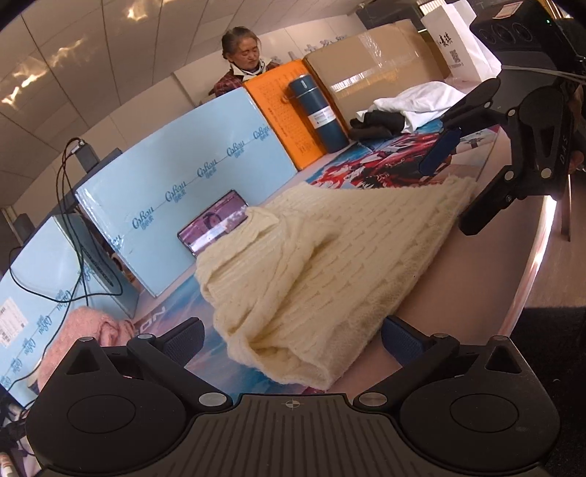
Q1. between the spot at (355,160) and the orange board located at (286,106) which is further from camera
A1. the orange board located at (286,106)

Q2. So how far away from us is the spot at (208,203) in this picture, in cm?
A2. roughly 57.2 centimeters

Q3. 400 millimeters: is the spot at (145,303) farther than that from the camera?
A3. yes

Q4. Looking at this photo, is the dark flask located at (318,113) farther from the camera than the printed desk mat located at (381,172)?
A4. yes

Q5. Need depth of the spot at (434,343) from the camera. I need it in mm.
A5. roughly 88 millimeters

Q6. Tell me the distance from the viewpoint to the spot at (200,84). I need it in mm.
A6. roughly 3606 millimeters

